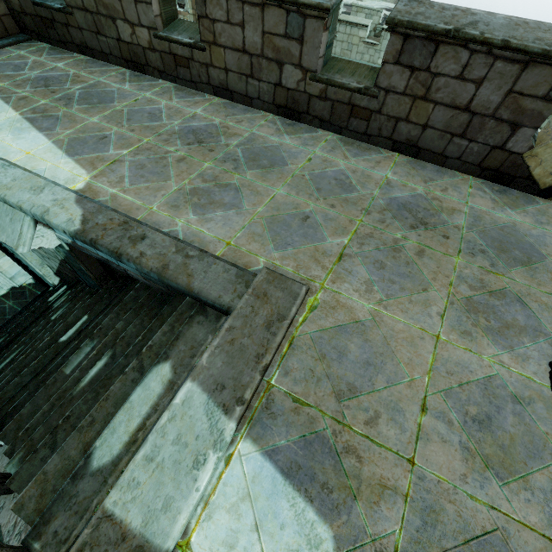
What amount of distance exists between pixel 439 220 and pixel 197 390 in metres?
3.71

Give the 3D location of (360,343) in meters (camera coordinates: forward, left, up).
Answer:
(2.73, -0.84, -0.67)

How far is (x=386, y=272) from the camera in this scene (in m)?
3.25

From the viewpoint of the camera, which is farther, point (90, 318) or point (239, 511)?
point (90, 318)

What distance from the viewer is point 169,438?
6.88 ft

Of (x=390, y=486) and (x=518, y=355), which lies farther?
(x=518, y=355)

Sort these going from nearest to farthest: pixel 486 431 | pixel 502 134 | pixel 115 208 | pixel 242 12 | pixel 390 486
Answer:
pixel 390 486 < pixel 486 431 < pixel 115 208 < pixel 502 134 < pixel 242 12

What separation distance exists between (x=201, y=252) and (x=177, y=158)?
80.2 inches

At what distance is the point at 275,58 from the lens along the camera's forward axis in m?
4.52

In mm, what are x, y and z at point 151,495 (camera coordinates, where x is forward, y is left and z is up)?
(1902, 859, -1513)

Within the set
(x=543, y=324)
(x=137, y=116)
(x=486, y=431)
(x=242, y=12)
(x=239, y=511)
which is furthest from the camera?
(x=137, y=116)

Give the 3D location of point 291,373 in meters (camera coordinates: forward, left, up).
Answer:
(2.52, -0.14, -0.90)

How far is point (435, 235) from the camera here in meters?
3.65

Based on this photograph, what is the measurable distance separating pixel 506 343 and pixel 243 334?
2.68 m

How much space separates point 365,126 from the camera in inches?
183

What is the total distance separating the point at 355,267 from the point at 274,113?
3.69 meters

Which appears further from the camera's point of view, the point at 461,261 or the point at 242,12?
the point at 242,12

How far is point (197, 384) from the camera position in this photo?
233 cm

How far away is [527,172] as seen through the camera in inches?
161

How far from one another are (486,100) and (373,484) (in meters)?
4.76

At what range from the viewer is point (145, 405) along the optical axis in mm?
2377

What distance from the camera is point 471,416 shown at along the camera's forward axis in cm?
241

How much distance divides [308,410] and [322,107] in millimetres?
4732
